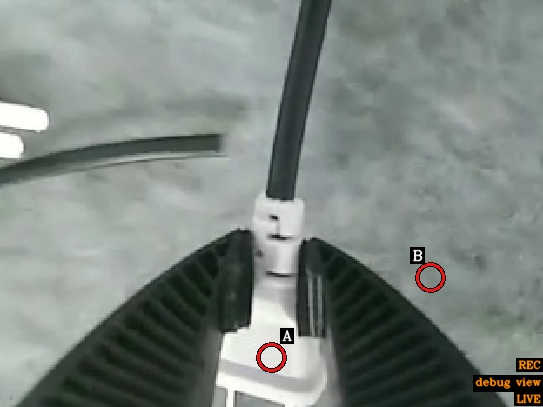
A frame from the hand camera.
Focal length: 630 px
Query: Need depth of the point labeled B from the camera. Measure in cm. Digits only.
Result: 17.4
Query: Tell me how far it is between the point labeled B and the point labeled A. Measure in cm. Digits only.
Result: 6.2
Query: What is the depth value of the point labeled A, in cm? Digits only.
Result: 13.1
